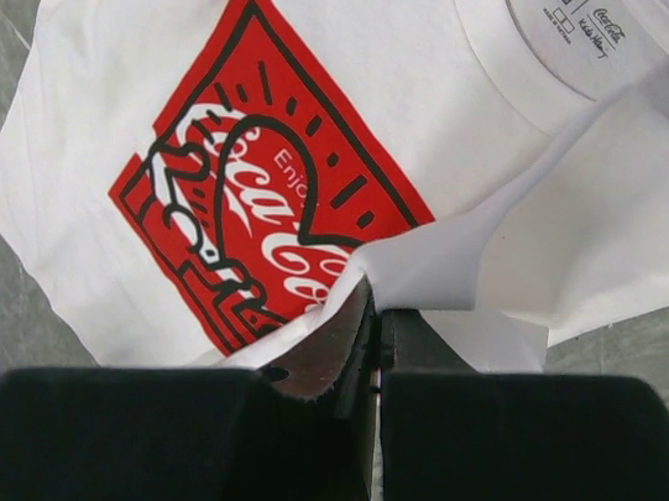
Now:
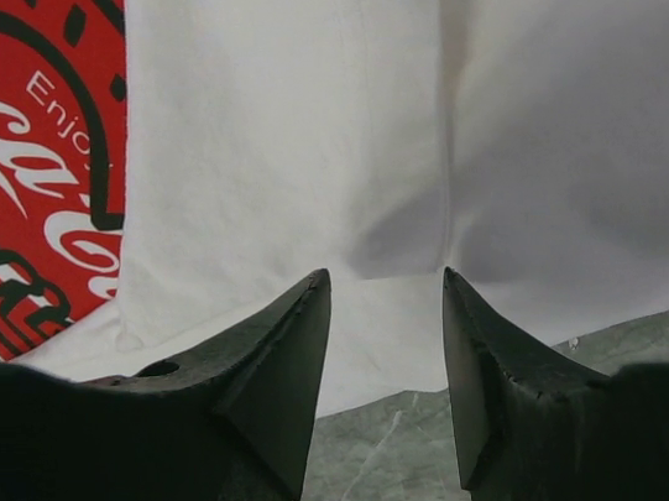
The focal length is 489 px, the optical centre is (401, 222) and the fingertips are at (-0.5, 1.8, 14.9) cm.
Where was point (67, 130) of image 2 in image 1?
[293, 183]
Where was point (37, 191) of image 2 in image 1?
[264, 219]
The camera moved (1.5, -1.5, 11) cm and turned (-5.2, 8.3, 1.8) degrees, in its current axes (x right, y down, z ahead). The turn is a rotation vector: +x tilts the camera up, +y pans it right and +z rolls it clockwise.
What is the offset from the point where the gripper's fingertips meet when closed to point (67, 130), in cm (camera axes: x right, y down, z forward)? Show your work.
Same point in image 1: (293, 183)
Lens distortion: small
Corrected for the turn = (293, 183) rotated by (5.2, -8.3, -1.8) degrees = (212, 140)
Shift in x = 212 − 67 = 145 px
Pixels from centre = 212 − 401 = -189 px
Depth = (focal length × move right − pixels from centre × move ahead) ÷ shift = (489 × 1.5 − (-189) × 11) ÷ 145 = (733.5 − (-2079)) ÷ 145 = 2812.5 ÷ 145 = 19.4 cm
Right of the camera ≈ -13.5 cm
Down from the camera ≈ -3.7 cm
Offset = (right, down, depth) − fingertips = (-13.5, -3.7, 19.4) − (-0.5, 1.8, 14.9) = (-13.0, -5.5, 4.5) cm
Between the fingers? no
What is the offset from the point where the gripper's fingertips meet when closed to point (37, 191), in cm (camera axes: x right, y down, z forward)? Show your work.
Same point in image 1: (264, 219)
Lens distortion: small
Corrected for the turn = (264, 219) rotated by (5.2, -8.3, -1.8) degrees = (182, 179)
Shift in x = 182 − 37 = 145 px
Pixels from centre = 182 − 401 = -219 px
Depth = (focal length × move right − pixels from centre × move ahead) ÷ shift = (489 × 1.5 − (-219) × 11) ÷ 145 = (733.5 − (-2409)) ÷ 145 = 3142.5 ÷ 145 = 21.7 cm
Right of the camera ≈ -16.4 cm
Down from the camera ≈ -1.4 cm
Offset = (right, down, depth) − fingertips = (-16.4, -1.4, 21.7) − (-0.5, 1.8, 14.9) = (-15.9, -3.2, 6.8) cm
Between the fingers? no
